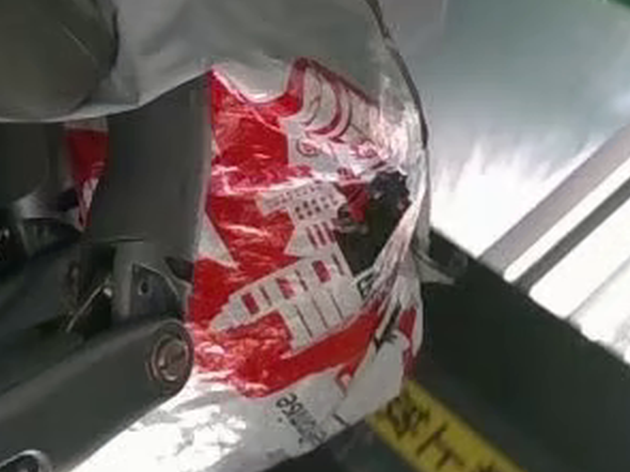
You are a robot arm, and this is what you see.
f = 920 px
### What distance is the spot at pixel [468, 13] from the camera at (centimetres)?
51.6 cm

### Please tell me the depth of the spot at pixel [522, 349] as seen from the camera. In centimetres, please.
30.1 cm

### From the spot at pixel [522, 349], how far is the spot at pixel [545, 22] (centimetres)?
36.8 cm

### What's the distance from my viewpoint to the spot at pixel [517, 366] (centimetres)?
29.7 cm

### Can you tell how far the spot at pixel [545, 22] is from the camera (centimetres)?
61.7 cm

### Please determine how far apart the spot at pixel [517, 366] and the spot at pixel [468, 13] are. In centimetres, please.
27.1 cm

